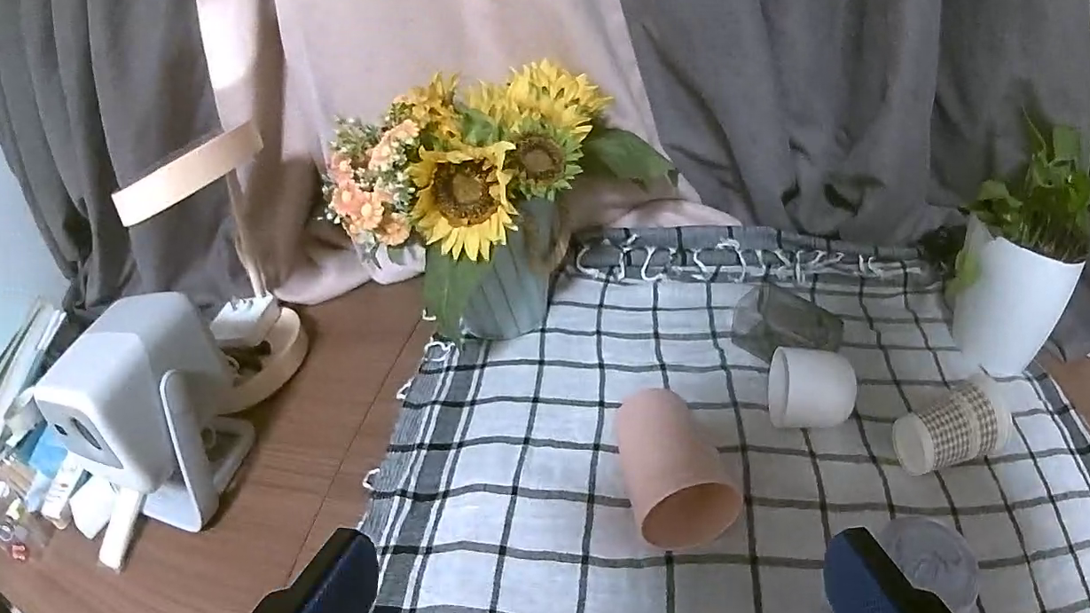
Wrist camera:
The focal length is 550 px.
Query: To get to the white cup near column 811, row 386, must the green plant move right or left in the picture?
Result: left
Query: For grasp planning: is the width of the pink cup near column 702, row 502 less than 0.036 metres?
Result: nope
Query: Find the green plant in the image. Is the pink cup near column 702, row 502 to the right or left of it?
Result: left
Query: In the camera image, is the green plant up or down from the pink cup near column 702, row 502?
Result: up
Query: On the screen, which way vertically is the pink cup near column 702, row 502 from the white cup near column 811, row 386? Up or down?
Result: down
